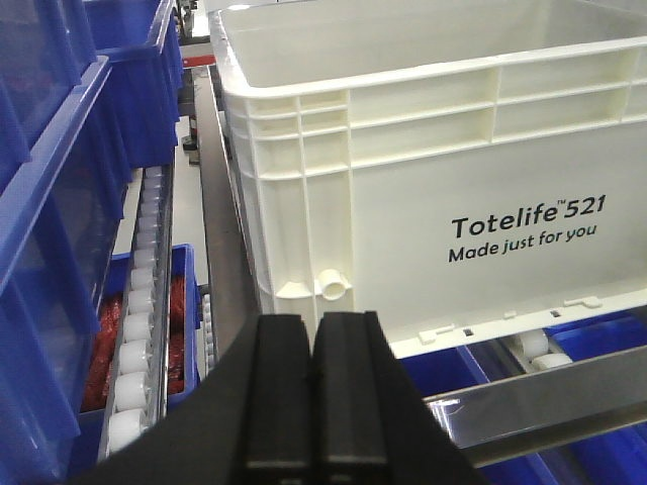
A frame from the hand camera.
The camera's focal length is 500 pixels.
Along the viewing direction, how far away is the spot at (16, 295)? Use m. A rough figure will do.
roughly 0.27 metres
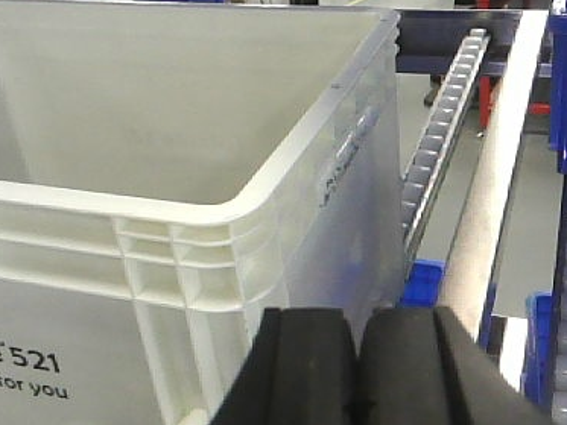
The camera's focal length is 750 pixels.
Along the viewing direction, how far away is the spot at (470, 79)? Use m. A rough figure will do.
roughly 1.01 metres
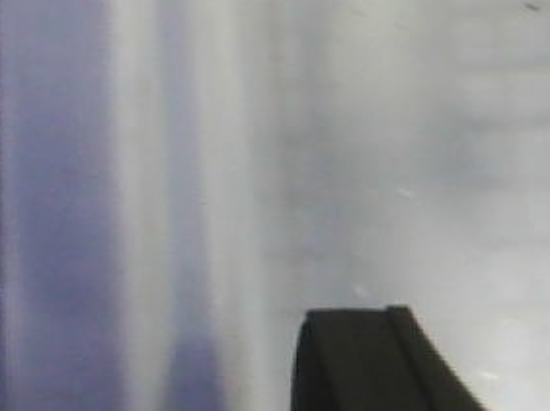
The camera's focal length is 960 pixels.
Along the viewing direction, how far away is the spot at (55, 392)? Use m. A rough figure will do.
roughly 0.12 metres
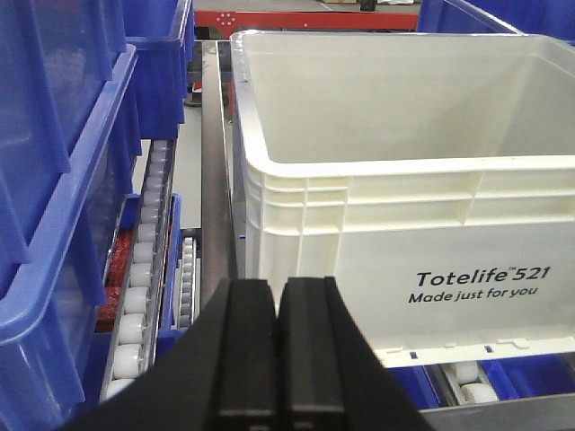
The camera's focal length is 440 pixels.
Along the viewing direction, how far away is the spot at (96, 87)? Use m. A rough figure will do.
roughly 0.46 metres
